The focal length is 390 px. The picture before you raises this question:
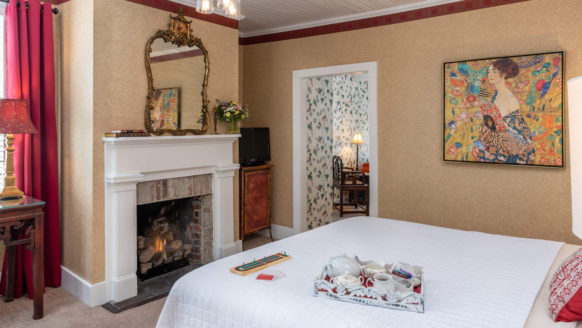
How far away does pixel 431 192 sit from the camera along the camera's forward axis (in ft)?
13.2

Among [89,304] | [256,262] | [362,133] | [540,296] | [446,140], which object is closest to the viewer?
[540,296]

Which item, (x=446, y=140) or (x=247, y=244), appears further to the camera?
(x=247, y=244)

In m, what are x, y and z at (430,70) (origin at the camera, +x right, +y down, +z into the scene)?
(1.40, -0.94, 3.95)

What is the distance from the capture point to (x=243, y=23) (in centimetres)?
479

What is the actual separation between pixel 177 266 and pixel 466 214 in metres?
2.90

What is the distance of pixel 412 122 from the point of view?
13.4 feet

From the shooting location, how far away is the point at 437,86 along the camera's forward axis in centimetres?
391

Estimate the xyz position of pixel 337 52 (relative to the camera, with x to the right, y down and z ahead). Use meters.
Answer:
(0.54, -1.30, 4.59)

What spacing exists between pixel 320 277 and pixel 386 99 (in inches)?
110

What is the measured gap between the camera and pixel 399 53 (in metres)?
4.13

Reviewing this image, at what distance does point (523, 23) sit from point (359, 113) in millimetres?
5132

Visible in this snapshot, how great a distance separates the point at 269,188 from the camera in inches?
197

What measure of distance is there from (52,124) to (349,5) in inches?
118

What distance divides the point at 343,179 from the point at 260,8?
10.4 feet

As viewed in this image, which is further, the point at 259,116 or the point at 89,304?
the point at 259,116

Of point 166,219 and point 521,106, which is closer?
point 521,106

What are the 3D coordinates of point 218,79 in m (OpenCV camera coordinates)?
(-0.75, -0.87, 4.07)

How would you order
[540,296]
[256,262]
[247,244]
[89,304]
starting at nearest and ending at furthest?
[540,296], [256,262], [89,304], [247,244]

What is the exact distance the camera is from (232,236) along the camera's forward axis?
166 inches

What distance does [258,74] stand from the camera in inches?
208

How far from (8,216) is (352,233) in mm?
2456

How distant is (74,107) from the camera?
3.31m
